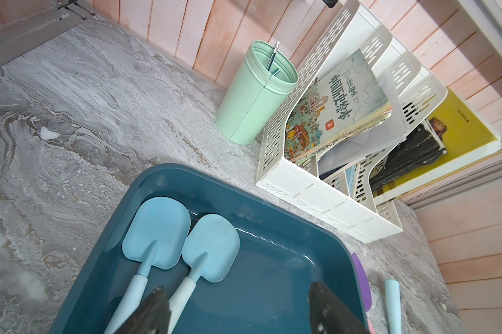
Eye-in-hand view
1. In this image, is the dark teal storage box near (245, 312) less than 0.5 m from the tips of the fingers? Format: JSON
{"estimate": true}
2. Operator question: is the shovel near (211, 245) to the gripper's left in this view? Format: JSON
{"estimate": true}
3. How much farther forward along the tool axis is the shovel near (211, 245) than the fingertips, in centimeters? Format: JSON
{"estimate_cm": 14.8}
